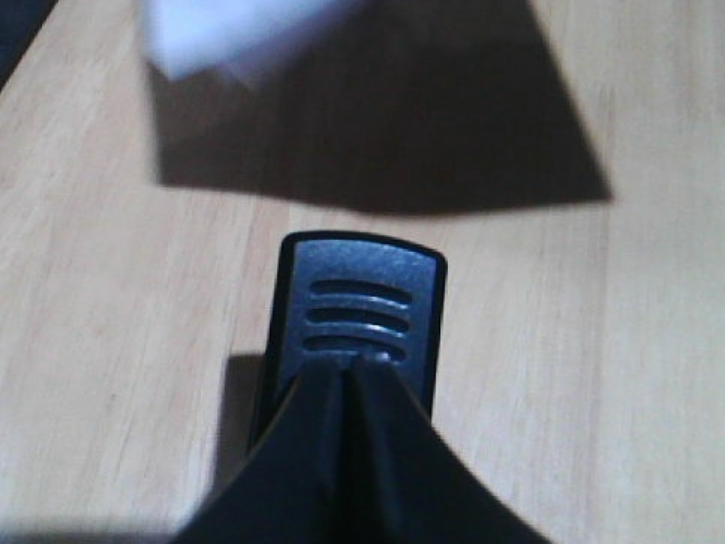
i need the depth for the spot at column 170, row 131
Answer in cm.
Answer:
23.7 cm.
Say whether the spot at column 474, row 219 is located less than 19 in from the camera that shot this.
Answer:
Yes.
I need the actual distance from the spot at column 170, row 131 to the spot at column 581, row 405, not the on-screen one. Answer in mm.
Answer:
151 mm.
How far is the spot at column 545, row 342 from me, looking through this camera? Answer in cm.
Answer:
22.3 cm.
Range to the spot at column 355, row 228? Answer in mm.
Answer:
231 mm.
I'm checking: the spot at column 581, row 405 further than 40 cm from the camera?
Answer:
No.
